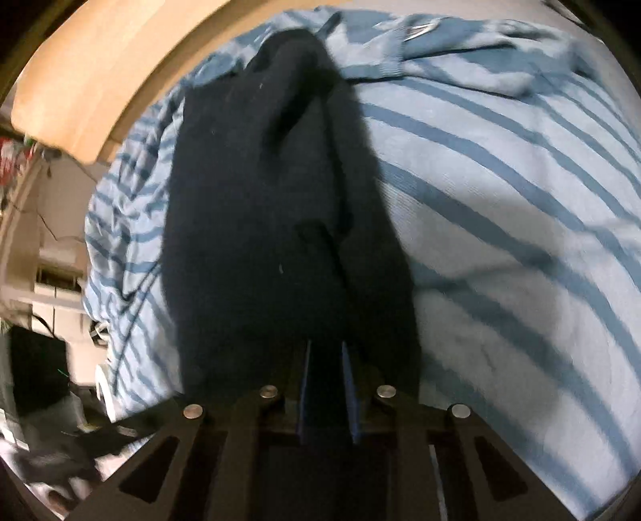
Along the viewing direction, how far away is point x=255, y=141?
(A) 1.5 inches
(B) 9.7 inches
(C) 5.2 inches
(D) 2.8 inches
(C) 5.2 inches
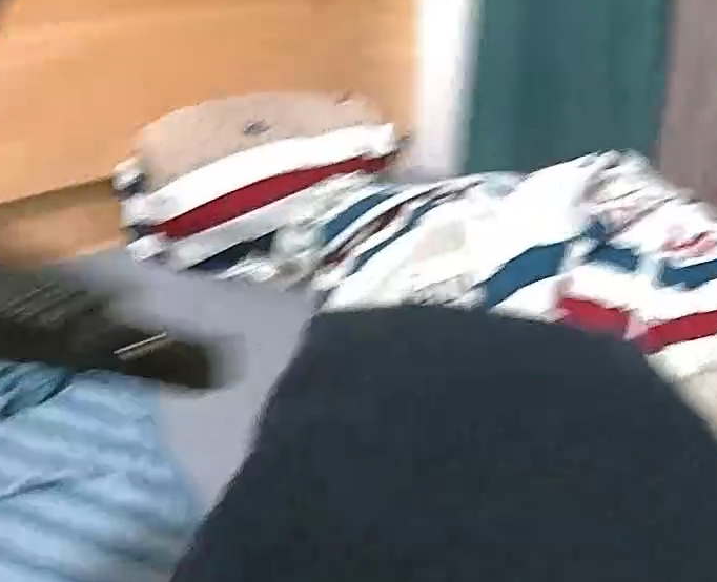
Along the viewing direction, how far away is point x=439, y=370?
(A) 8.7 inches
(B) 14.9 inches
(A) 8.7 inches
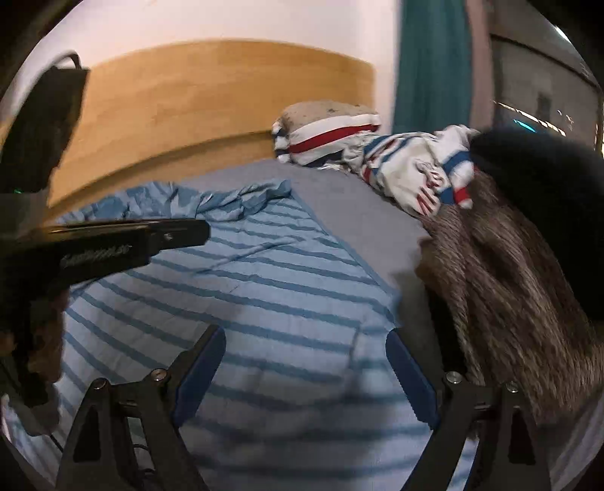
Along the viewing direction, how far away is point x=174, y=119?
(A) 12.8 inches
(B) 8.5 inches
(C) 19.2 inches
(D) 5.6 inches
(C) 19.2 inches
